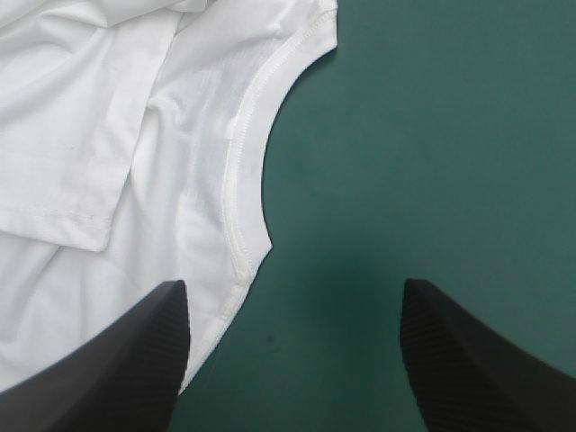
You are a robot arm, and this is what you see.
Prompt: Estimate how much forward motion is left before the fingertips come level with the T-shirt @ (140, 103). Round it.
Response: 8 inches

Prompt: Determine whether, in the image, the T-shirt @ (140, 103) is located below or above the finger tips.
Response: above

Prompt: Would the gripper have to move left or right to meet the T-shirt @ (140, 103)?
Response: left

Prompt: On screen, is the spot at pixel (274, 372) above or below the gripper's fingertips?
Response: below

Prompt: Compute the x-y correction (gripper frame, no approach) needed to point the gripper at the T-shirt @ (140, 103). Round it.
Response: 4 inches to the left and 1 inch up

